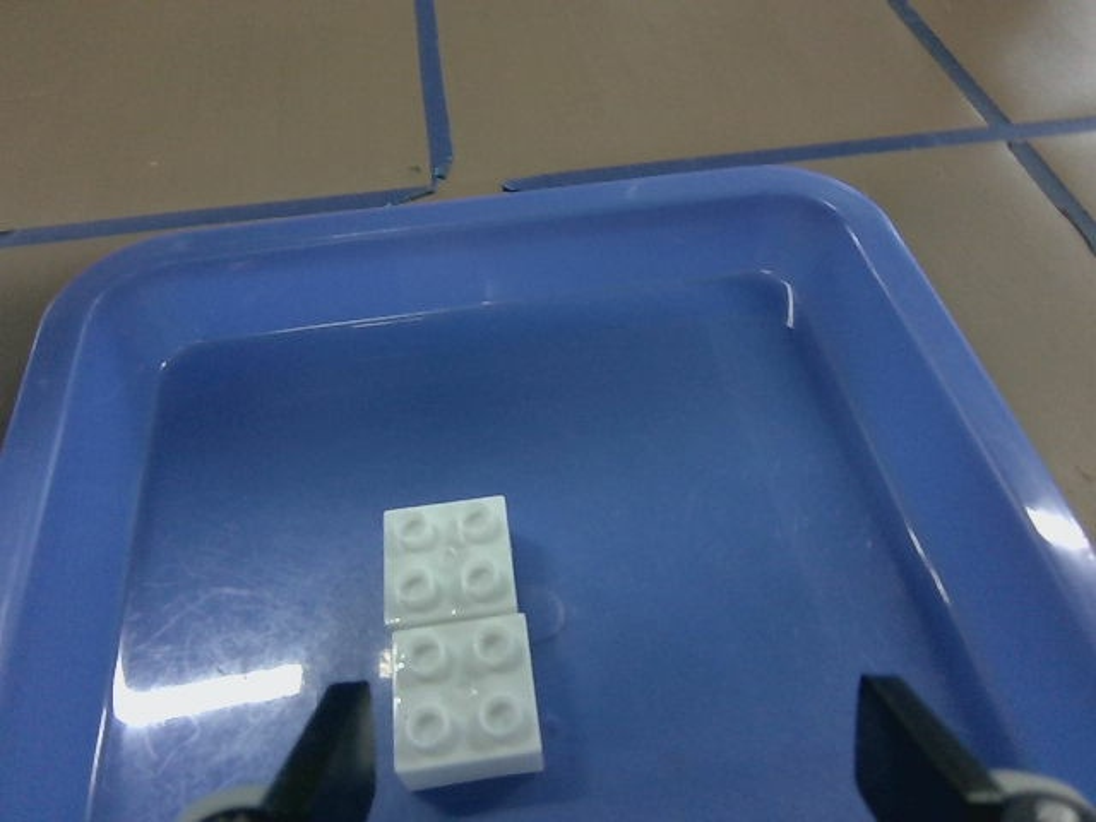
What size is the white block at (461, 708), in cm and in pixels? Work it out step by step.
Actual size: about 3.5 cm
Edges: (451, 623), (471, 780)
Size in pixels = sqrt((471 - 451)^2 + (780 - 623)^2) = 158 px
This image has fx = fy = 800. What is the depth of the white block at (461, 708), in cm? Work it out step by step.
Depth = focal length * actual size / size in pixels = 800 * 3.5 / 158 = 17.7 cm
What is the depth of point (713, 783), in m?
0.19
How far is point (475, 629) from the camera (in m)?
0.19
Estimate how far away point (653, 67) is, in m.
0.37
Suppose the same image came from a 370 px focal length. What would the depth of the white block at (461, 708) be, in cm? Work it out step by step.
Depth = focal length * actual size / size in pixels = 370 * 3.5 / 158 = 8.2 cm
